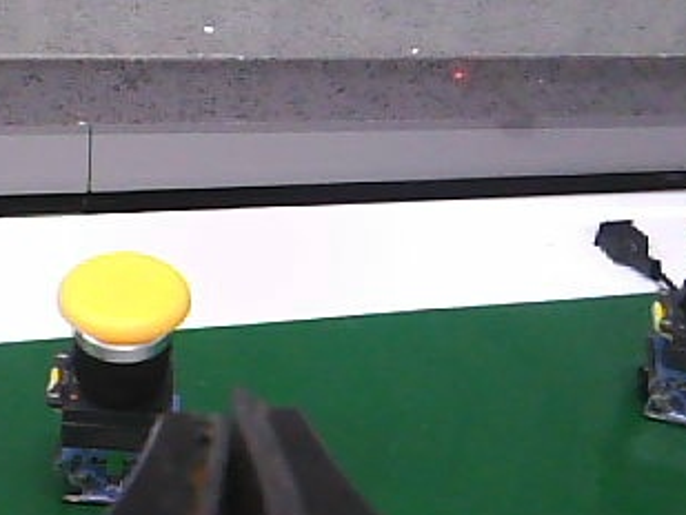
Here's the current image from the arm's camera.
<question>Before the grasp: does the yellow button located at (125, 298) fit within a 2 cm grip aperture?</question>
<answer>No.</answer>
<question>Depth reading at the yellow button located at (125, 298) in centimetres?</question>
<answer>Around 30.4 cm.</answer>
